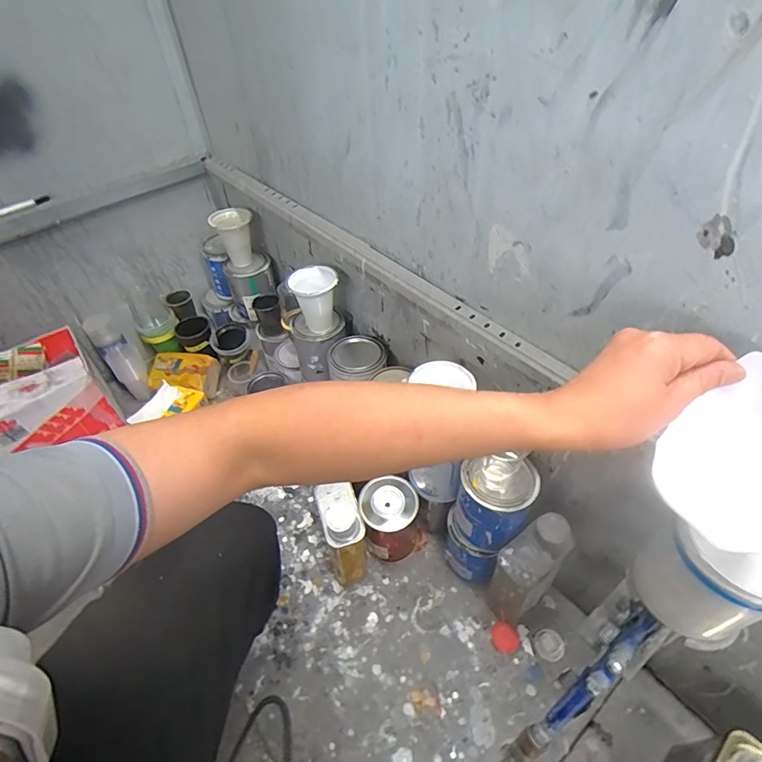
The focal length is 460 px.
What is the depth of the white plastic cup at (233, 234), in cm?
104.3
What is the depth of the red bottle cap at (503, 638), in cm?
73.7
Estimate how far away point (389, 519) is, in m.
0.77
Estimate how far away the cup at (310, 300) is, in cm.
86.4
